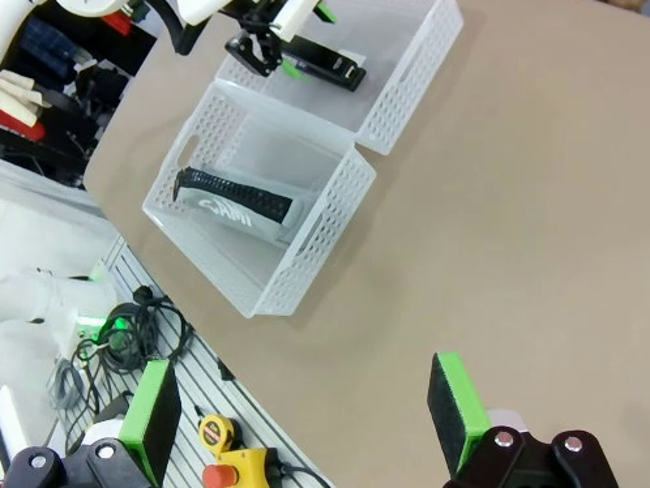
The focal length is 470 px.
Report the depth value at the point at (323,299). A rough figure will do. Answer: 53 centimeters from the camera.
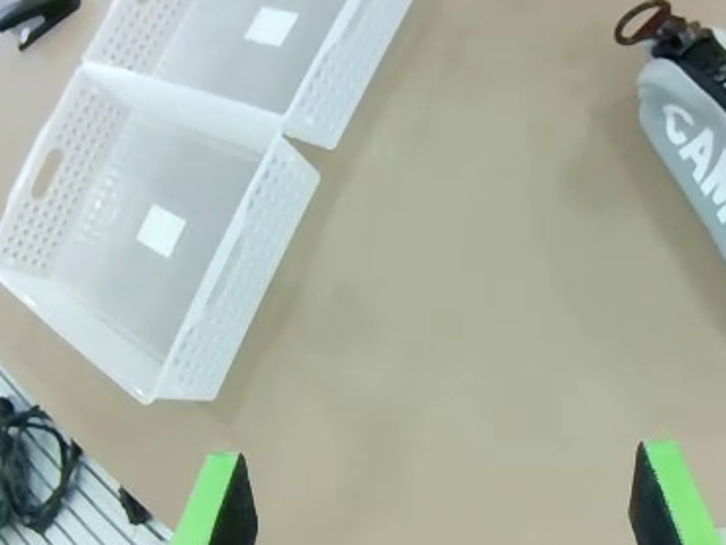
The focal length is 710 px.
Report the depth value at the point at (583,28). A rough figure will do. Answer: 47 centimeters from the camera.
